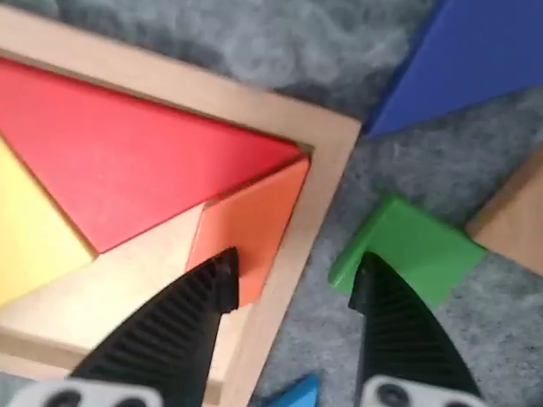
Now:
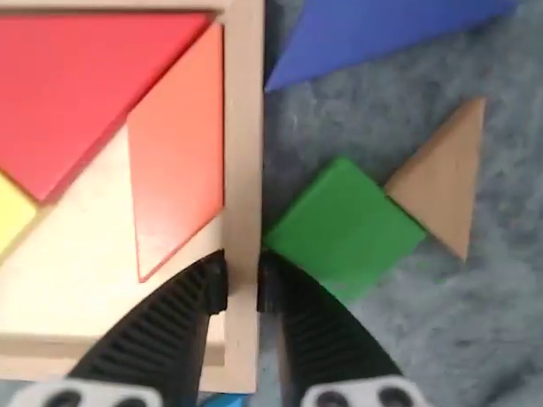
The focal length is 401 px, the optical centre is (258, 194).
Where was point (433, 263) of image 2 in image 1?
[515, 279]
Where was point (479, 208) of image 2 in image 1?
out of view
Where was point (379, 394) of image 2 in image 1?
on the gripper
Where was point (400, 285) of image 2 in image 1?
[480, 299]
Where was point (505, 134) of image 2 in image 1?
out of view
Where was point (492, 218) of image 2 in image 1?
out of view
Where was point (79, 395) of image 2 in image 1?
on the gripper
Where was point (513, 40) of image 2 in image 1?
out of view
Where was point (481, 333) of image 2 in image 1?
out of view
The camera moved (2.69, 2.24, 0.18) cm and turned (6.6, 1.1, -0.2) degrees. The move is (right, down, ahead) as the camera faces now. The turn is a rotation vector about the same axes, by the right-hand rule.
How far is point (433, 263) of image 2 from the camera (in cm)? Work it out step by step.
In image 1: (515, 279)
Lens distortion: small
With the camera's turn undone = (515, 279) rotated by (-6.6, -1.1, 0.2) degrees = (512, 328)
Disparity in x = 512 − 433 = 79 px
Pixels from centre = 512 − 258 = 254 px
Depth = (focal length × move right − pixels from centre × move ahead) ÷ disparity = (401 × 2.69 − 254 × 0.18) ÷ 79 = (1078.69 − 45.72) ÷ 79 = 1032.97 ÷ 79 = 13.1 cm
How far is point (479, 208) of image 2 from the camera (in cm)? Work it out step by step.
In image 1: out of view, so can't triangulate
Estimated depth ≈ 12.6 cm
